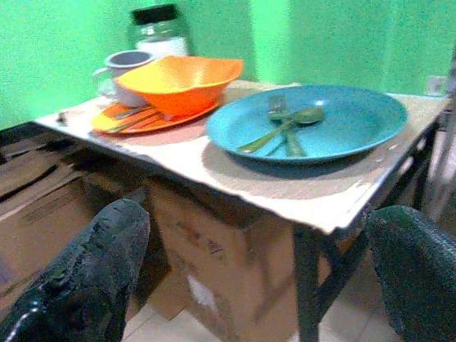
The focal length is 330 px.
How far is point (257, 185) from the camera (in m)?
0.323
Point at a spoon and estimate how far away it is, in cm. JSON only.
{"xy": [307, 116], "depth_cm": 41.8}
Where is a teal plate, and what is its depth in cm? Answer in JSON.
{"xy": [362, 118], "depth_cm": 38.4}
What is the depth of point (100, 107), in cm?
63.4
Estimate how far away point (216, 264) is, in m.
0.685
